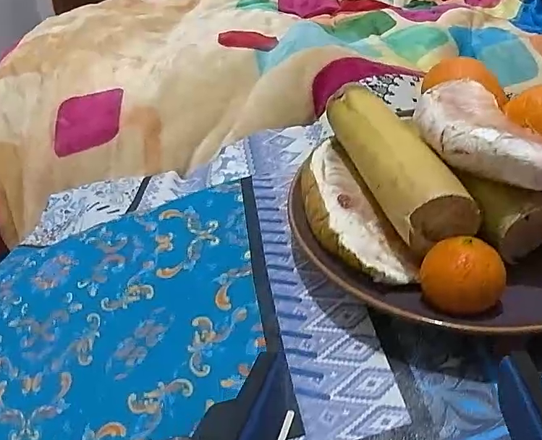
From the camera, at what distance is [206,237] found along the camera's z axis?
252 millimetres

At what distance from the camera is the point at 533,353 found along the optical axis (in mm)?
150

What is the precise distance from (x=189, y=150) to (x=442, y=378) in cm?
35.4

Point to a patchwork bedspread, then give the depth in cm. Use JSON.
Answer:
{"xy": [105, 289], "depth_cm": 23.3}

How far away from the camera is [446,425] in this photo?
13.9cm

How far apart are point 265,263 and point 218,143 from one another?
0.241m

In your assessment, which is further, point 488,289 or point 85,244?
point 85,244

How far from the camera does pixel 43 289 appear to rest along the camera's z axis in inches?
9.54

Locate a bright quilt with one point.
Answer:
[263, 71]

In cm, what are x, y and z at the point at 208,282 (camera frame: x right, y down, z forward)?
(-3.2, 3.0, 22.1)

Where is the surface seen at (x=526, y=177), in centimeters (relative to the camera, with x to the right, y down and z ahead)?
(9.8, -1.8, 15.2)

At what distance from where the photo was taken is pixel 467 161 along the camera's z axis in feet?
0.555

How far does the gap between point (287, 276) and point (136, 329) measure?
0.080m

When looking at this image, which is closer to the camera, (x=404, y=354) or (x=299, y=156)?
(x=404, y=354)

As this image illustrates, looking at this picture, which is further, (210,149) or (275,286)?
(210,149)

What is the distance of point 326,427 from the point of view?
0.151 m

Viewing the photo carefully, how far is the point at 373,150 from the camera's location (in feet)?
0.638

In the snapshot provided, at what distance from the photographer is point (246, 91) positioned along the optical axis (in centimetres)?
47.9

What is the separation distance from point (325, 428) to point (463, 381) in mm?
56
